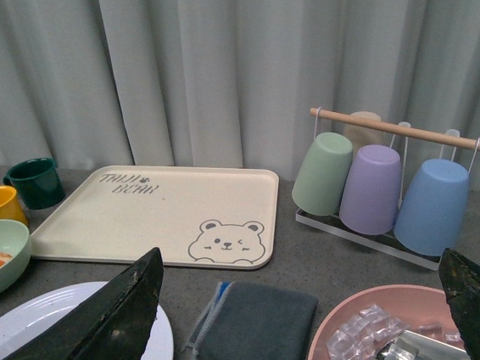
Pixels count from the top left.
how much further does the gripper need to advance to be level with the pink bowl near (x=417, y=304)
[A] 8cm
[B] 3cm
[C] 15cm
[D] 5cm
C

How far would my fingertips travel in a straight line to get to the plate near (x=22, y=324)?
[A] 42cm
[B] 61cm
A

Camera frame question: should the TCP go up or down to point at the pink bowl?
[A] up
[B] down
B

